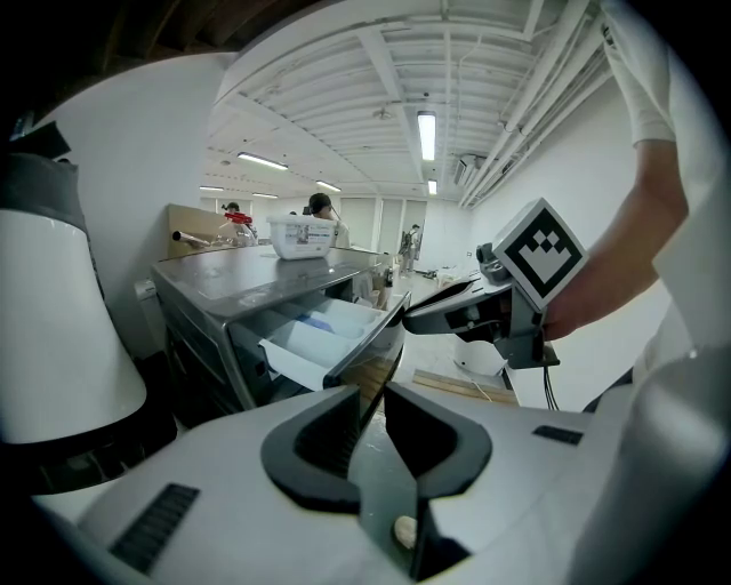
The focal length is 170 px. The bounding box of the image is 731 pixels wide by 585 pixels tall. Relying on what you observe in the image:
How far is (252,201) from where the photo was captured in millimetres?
4137

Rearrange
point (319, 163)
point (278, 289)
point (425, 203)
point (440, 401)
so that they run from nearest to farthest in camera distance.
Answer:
point (440, 401), point (278, 289), point (319, 163), point (425, 203)

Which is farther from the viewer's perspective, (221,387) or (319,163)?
(319,163)

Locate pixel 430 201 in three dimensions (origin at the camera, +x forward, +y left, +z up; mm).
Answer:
(4275, -1712, 2593)

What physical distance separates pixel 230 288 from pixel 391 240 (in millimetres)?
4903

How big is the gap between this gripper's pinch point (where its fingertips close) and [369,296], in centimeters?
27.1

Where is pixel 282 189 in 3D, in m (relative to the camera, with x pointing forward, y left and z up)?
(4.194, 2.451, 3.053)

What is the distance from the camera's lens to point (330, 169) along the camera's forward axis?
3.753 metres

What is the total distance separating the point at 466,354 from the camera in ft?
5.250

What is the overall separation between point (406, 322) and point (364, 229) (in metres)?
5.061

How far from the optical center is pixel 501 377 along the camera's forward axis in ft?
4.815

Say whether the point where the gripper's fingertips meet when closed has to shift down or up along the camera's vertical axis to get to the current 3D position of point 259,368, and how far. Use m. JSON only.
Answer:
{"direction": "down", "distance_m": 0.028}

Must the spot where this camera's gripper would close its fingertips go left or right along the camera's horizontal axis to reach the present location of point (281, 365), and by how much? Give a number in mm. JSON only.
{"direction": "left", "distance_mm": 99}

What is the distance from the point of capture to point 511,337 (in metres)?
0.123

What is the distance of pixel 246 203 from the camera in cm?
400.1

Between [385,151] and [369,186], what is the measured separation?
164.5 centimetres

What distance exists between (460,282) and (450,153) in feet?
11.505

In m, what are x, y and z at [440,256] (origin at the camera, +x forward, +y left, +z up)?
(4.537, -2.012, 1.081)

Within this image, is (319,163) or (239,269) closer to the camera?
(239,269)

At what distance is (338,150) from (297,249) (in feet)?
12.281

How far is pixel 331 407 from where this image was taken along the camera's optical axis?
0.073m

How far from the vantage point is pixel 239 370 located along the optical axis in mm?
133

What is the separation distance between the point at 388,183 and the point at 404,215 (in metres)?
0.986

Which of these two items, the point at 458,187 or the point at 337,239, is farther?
the point at 458,187

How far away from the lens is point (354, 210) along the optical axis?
4815 millimetres

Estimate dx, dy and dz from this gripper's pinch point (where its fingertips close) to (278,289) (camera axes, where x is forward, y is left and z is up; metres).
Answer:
(0.082, 0.115, 0.060)

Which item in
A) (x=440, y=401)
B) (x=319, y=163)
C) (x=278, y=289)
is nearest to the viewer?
(x=440, y=401)
